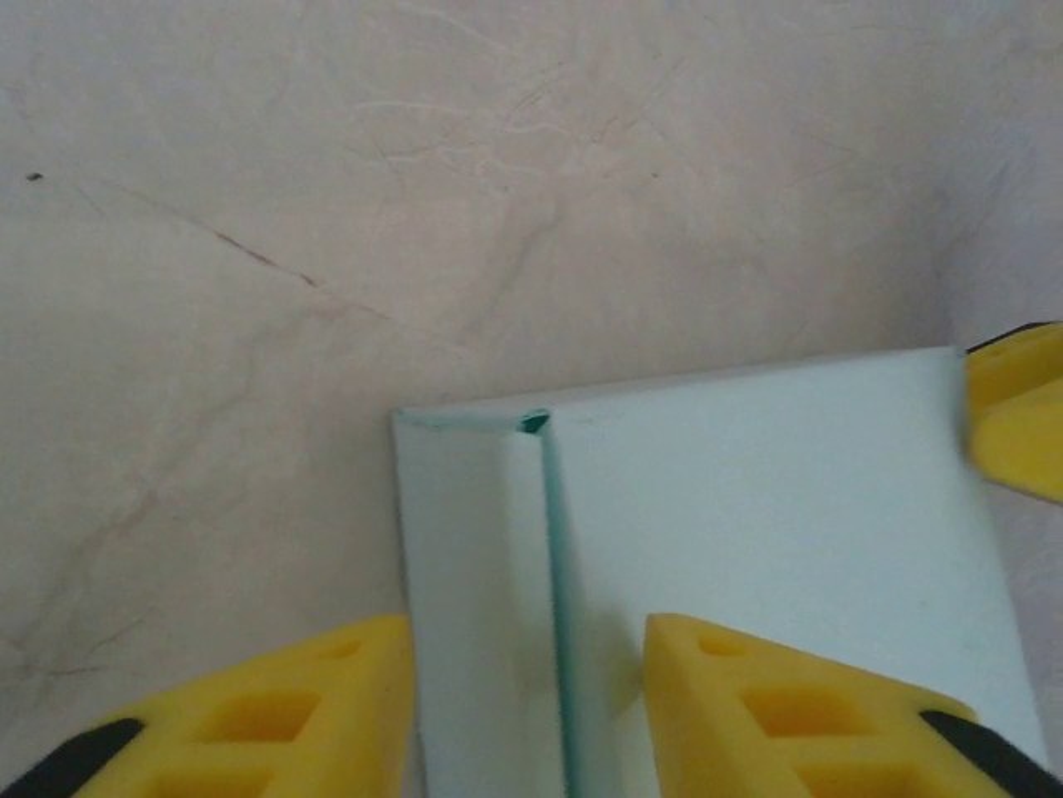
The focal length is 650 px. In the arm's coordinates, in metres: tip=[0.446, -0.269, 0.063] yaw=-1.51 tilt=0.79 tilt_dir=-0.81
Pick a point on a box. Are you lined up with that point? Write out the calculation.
Box: at (781, 501)
Spot straight below the gripper: (527, 648)
Error right in the image ≈ 0.056 m
Error up in the image ≈ 0.017 m
Image right, in the arm's axes = (cos(yaw), sin(yaw)) = (cos(-1.51), sin(-1.51)) = (0.061, -0.998)
Image up, in the arm's axes = (-sin(yaw), cos(yaw)) = (0.998, 0.061)
Move = error right · image right + error up · image up = 0.056 · (0.061, -0.998) + 0.017 · (0.998, 0.061) = (0.020, -0.055) m
Target = tip + move = (0.446, -0.269) + (0.020, -0.055) = (0.466, -0.324) m
Length of the move = √(0.020² + (-0.055)²) = 0.059 m
Lined up (within 0.02 m)? 0.059 ≥ 0.02, so no
